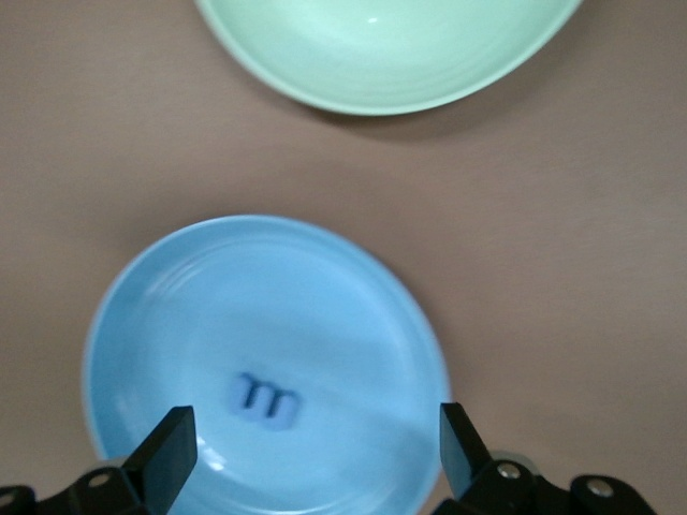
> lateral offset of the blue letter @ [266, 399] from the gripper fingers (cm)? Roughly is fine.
left 3
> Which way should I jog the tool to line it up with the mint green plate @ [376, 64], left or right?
right
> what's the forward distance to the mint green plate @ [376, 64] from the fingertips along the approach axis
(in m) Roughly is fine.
0.07
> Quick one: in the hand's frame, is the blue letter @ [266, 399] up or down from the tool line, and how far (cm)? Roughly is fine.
down 3
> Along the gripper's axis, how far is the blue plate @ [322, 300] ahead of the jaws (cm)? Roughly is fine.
7
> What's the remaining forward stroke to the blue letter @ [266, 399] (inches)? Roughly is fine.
3
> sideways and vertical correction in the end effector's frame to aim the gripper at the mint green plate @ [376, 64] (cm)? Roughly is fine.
right 3, up 15
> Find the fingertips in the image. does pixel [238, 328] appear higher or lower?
higher
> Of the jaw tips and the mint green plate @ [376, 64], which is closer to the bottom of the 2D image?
the jaw tips
